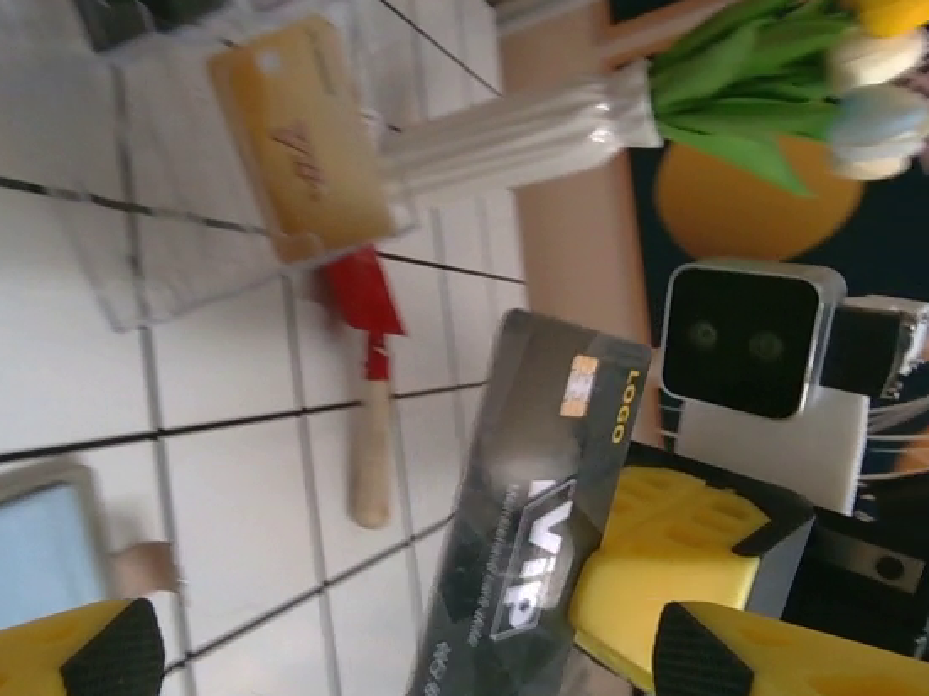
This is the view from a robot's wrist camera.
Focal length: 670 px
Query: which direction does the black card at (528, 570) need to be dragged to reach the gold card at (297, 135), right or left? Format: JSON
Result: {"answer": "left"}
Query: To get the black card at (528, 570) onto the gold card at (297, 135), is the required image direction down or up? Format: JSON
Result: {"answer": "up"}
Query: Along the gripper's pointing axis, does a displacement of 10 cm bring the fingertips beyond the plane level with the gold card at (297, 135)? Format: JSON
Result: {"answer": false}
Query: Hey, if I nudge the gripper 5 cm forward, are the fingertips going to end up past the black card at (528, 570)? Format: JSON
Result: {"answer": true}
